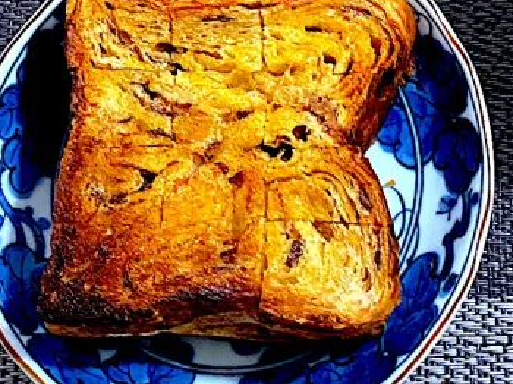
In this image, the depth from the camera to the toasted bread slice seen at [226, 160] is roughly 45.1 cm.
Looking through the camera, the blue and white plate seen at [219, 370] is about 45.6 cm away.
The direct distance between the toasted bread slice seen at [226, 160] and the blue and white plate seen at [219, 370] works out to 4.5 cm.
